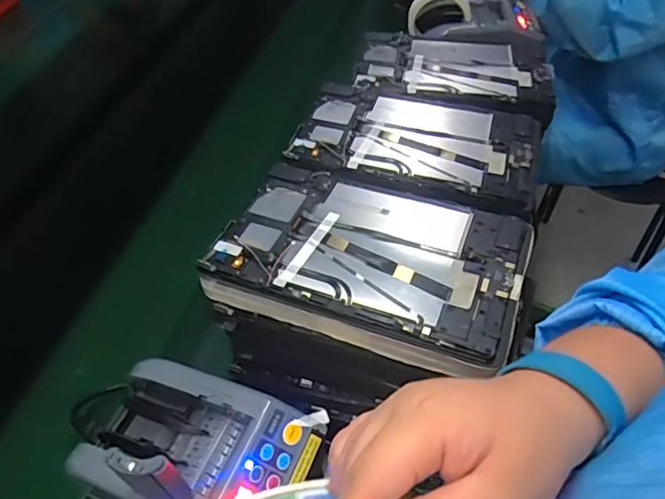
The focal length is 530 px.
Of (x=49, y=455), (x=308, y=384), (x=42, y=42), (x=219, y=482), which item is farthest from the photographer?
(x=42, y=42)

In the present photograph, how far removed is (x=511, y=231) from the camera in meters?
0.439

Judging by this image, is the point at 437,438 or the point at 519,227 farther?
the point at 519,227

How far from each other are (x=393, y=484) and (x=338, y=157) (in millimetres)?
371

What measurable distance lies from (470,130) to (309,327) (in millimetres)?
295

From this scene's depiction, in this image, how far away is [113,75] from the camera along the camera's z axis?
1475mm

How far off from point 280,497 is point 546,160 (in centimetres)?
107.8

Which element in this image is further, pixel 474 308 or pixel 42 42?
pixel 42 42

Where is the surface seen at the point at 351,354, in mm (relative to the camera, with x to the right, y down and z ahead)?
(15, 82, 410)

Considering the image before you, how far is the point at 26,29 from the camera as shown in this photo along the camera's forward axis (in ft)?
4.261

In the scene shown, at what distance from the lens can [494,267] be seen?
41.3 centimetres

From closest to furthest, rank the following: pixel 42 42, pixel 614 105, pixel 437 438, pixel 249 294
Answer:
pixel 437 438 → pixel 249 294 → pixel 614 105 → pixel 42 42

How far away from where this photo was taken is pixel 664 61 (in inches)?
37.37

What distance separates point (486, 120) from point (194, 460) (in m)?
0.439

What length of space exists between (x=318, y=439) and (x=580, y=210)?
4.911 ft

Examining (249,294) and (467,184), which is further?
(467,184)

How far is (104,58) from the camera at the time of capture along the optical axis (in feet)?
4.781

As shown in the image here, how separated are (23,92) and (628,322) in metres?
1.437

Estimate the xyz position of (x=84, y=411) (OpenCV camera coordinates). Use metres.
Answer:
(-0.244, 0.160, 0.520)

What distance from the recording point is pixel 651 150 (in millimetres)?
1085

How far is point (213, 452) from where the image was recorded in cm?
41.4

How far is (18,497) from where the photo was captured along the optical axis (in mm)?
505

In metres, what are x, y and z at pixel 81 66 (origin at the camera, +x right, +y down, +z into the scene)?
(-0.675, -0.492, 1.419)
